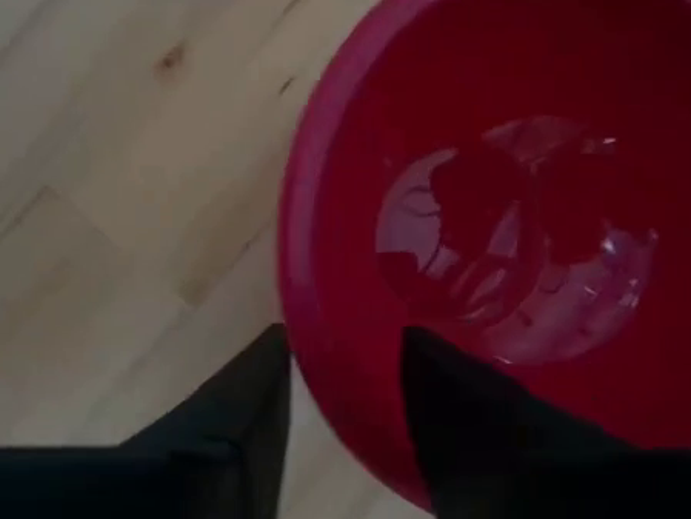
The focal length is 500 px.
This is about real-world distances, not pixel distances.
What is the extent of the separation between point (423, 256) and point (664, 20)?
0.07 meters

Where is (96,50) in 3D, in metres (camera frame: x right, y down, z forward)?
(-0.064, -0.053, 0.122)

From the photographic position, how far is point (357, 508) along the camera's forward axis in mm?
148

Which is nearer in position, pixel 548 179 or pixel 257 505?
pixel 257 505

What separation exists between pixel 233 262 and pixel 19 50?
0.246ft

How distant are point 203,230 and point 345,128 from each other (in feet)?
0.18

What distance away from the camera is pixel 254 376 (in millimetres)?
77

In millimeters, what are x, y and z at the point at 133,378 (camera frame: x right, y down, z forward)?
(-57, 32, 130)

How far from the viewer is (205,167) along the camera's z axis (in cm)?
13.1

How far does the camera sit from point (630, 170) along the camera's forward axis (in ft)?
0.42

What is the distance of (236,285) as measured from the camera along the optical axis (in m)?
0.14

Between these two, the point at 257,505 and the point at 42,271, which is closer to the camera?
the point at 257,505

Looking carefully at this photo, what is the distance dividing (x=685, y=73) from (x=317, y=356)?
10.5 centimetres

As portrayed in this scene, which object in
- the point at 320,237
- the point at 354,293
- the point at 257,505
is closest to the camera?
the point at 257,505

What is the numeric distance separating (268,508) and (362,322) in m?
0.05

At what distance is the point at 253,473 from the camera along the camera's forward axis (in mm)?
62

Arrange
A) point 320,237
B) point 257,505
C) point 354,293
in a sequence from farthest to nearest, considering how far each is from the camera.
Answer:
point 354,293, point 320,237, point 257,505

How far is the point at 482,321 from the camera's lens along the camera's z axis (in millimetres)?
127

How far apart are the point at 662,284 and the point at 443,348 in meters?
0.07

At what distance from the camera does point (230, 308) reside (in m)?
0.14

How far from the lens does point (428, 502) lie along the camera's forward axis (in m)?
0.10

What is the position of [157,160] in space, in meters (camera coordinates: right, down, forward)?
(-0.049, -0.026, 0.128)

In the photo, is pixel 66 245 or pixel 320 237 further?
pixel 66 245
